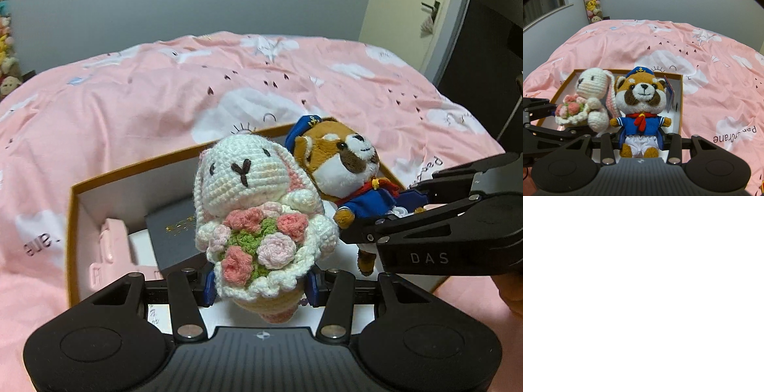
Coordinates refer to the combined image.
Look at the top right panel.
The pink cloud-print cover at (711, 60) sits 37 centimetres from the camera.
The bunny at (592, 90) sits 15 centimetres from the camera.
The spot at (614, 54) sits 36 centimetres from the camera.
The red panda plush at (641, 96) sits 12 centimetres from the camera.
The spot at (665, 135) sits 10 centimetres from the camera.
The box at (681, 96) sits 18 centimetres from the camera.
